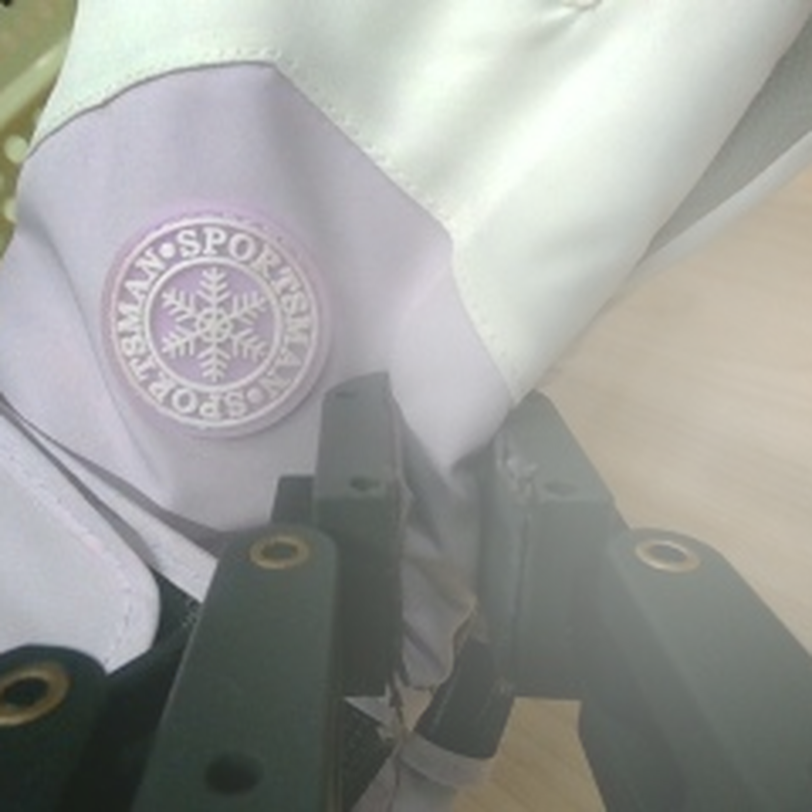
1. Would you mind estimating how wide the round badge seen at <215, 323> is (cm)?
2.9
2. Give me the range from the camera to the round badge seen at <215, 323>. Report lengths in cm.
9.4
